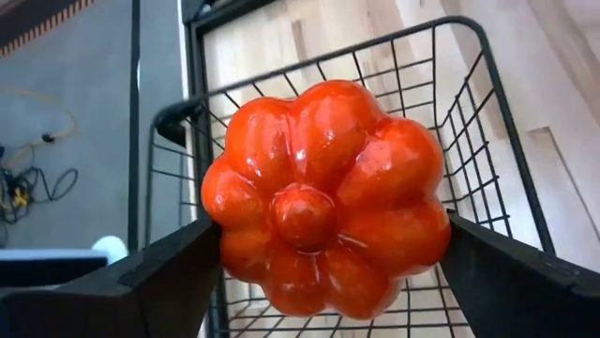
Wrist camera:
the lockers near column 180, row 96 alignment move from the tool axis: No lockers in this image
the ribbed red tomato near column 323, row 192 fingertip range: 27 millimeters
